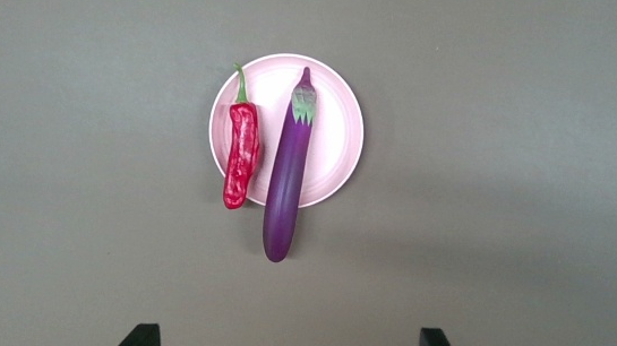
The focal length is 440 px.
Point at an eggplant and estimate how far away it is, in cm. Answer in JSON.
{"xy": [288, 172], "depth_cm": 54.1}
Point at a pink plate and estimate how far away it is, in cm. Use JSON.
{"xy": [273, 75], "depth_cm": 57.3}
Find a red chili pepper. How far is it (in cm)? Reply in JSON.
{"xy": [242, 112], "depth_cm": 54.4}
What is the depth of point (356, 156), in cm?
57.4
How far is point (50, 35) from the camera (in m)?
0.576
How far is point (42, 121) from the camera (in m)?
0.589
